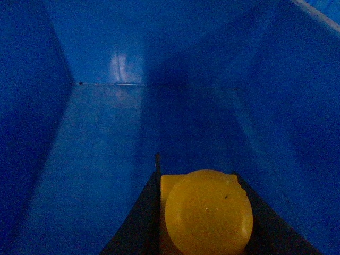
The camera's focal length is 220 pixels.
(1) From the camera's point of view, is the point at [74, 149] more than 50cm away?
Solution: Nope.
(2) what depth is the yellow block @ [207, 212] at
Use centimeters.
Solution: 6.6cm.
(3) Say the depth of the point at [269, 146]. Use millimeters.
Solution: 307mm.
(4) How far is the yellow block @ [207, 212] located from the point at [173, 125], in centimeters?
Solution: 27.0cm.
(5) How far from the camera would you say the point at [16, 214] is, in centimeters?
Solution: 22.3cm.
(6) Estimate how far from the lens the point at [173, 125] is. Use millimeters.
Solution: 333mm.
